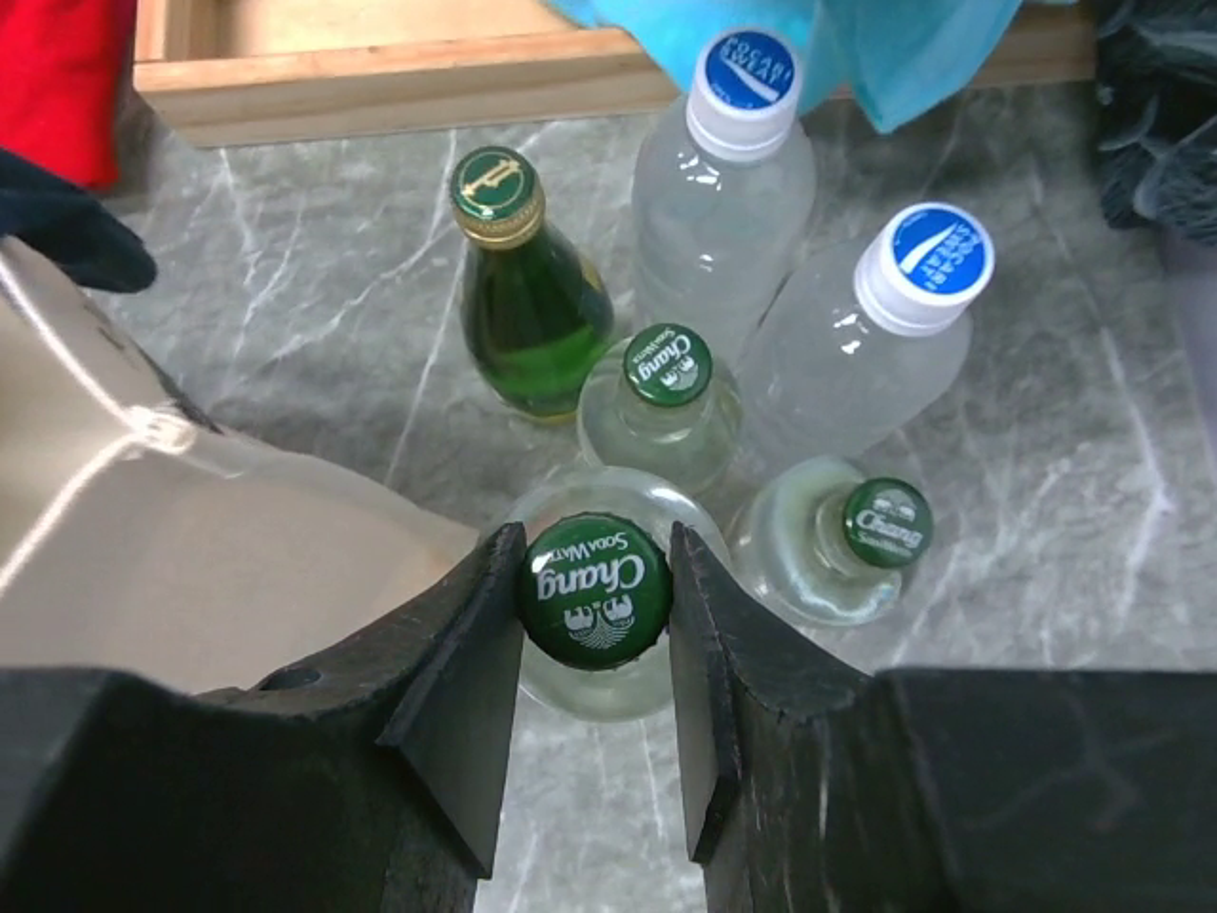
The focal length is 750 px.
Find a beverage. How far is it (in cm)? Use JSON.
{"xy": [660, 400], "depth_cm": 22.5}
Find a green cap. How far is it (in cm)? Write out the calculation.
Position in the image: (670, 362)
Endpoints: (624, 365), (712, 365)
Apparent size = 712 − 624 = 88 px
Physical size ≈ 2.7 cm
Distance = focal length × physical size / apparent size = 750 × 2.7 / 88 = 23.0 cm
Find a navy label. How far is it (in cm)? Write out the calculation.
Position in the image: (750, 65)
Endpoints: (706, 70), (793, 70)
Apparent size = 793 − 706 = 87 px
Physical size ≈ 2.4 cm
Distance = focal length × physical size / apparent size = 750 × 2.4 / 87 = 20.7 cm
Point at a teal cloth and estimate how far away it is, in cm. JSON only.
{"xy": [906, 56], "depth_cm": 19.3}
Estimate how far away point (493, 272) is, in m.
0.255
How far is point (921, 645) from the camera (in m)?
0.374
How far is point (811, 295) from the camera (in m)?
0.236
